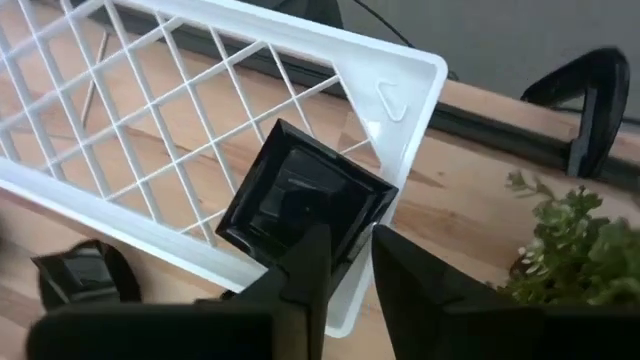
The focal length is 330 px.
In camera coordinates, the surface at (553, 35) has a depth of 103.2 cm.
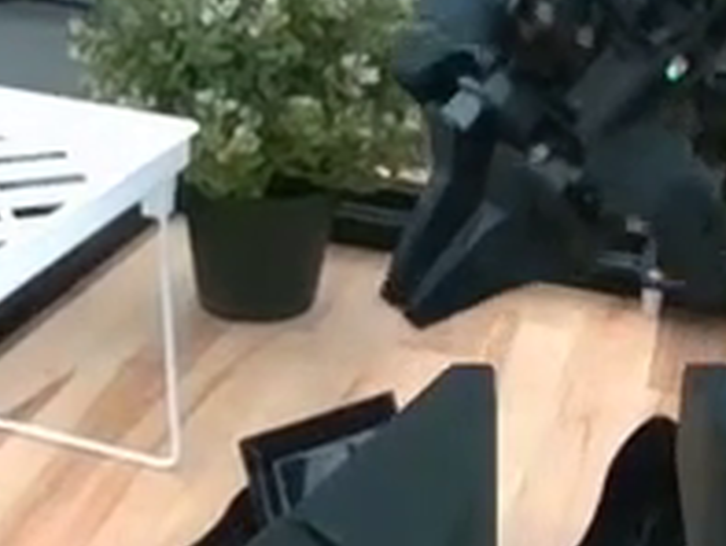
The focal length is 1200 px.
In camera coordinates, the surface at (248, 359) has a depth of 59.6 cm.
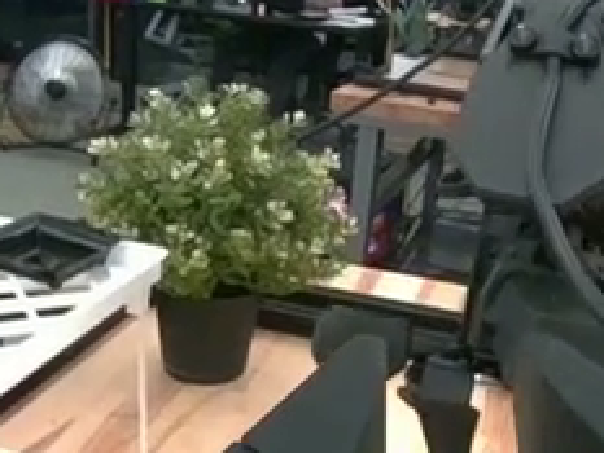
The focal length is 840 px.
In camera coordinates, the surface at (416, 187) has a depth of 271.0 cm.
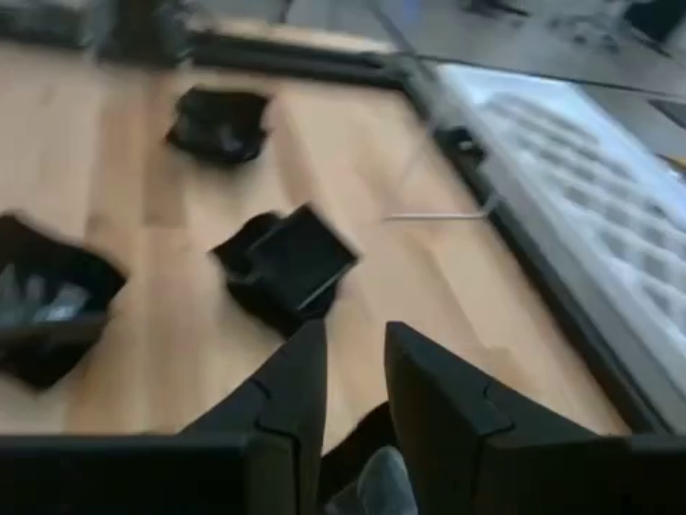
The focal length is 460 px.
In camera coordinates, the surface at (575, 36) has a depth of 453.1 cm.
